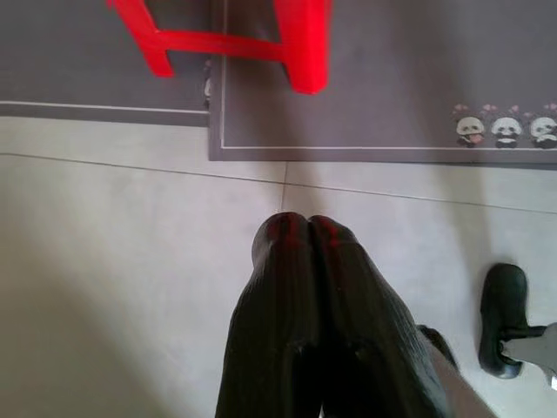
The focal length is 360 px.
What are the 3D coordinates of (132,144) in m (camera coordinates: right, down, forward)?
(-0.281, -0.119, 0.665)

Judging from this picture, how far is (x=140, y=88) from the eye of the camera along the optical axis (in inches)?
25.90

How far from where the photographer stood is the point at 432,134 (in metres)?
0.63

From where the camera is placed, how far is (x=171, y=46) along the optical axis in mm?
537

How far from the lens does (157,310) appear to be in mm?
661

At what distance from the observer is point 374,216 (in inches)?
24.96

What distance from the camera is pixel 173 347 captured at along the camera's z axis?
2.159 feet

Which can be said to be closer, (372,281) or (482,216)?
(372,281)

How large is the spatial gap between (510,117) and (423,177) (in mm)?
185

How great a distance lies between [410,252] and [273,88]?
0.39 metres

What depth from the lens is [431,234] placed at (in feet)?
2.05

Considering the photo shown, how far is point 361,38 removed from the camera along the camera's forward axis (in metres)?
0.63

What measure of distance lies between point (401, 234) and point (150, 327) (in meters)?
0.50

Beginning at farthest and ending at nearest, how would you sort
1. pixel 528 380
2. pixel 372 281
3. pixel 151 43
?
pixel 528 380, pixel 151 43, pixel 372 281

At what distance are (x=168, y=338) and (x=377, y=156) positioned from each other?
1.677ft

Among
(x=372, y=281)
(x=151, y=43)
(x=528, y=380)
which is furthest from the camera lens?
(x=528, y=380)

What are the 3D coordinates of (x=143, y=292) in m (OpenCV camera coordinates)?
(-0.261, 0.160, 0.663)

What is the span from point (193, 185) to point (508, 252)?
57.8cm

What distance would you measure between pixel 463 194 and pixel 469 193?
11 millimetres

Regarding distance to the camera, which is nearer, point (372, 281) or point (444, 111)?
point (372, 281)

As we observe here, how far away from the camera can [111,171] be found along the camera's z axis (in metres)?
0.67

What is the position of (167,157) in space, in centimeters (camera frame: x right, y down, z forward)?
(-21.3, -9.4, 66.0)

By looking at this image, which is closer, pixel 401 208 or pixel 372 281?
pixel 372 281
